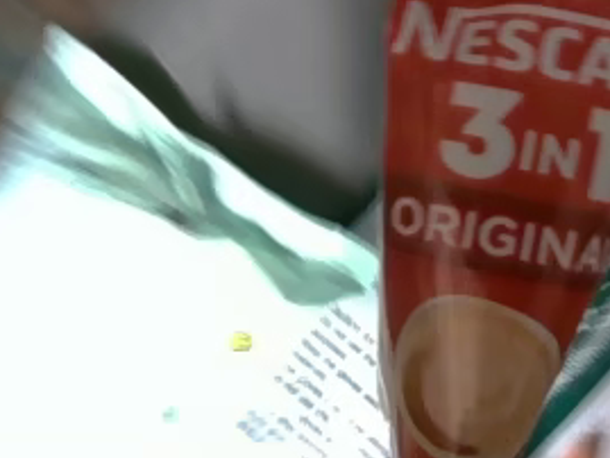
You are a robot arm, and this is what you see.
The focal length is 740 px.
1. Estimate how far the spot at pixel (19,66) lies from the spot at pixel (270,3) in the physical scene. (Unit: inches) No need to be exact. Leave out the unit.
2
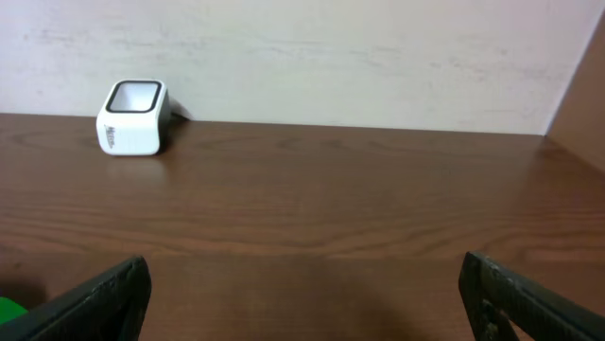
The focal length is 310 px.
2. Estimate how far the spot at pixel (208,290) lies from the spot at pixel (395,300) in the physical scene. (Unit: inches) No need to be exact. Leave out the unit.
7
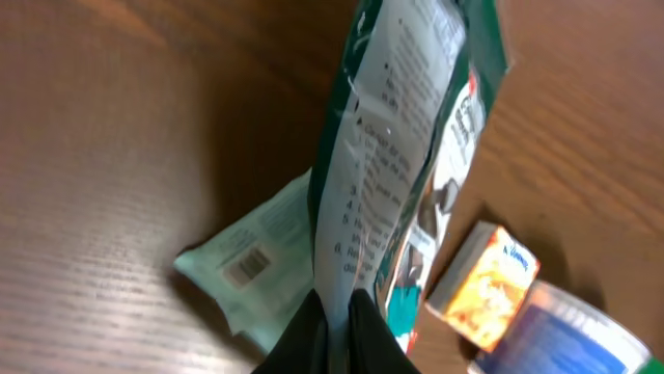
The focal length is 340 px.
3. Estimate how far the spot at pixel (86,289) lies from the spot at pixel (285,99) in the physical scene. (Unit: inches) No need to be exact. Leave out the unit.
6
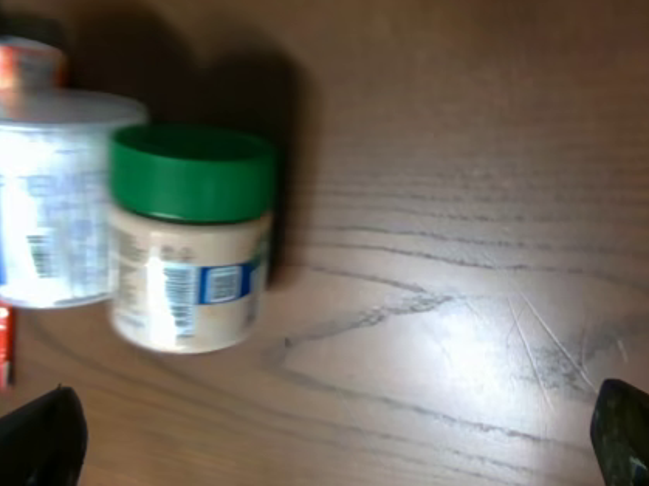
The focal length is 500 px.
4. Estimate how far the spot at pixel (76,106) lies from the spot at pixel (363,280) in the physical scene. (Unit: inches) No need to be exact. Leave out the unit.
6
